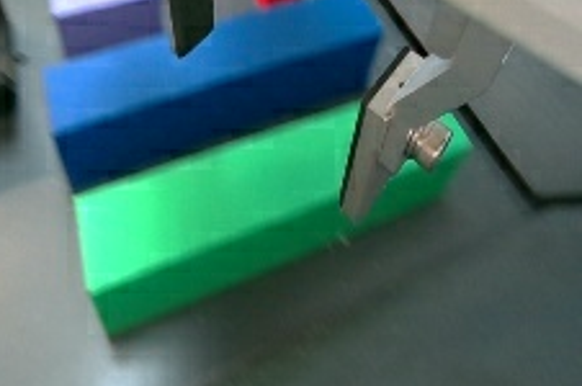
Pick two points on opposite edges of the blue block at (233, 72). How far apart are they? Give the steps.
Actual size ≈ 19.5 cm
Opposite edges: (53, 133), (377, 25)
Size in the image = sqrt((377 - 53)^2 + (133 - 25)^2) = 342 px
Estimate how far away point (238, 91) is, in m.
0.23
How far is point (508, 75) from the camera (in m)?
0.26
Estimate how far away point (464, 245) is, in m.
0.23
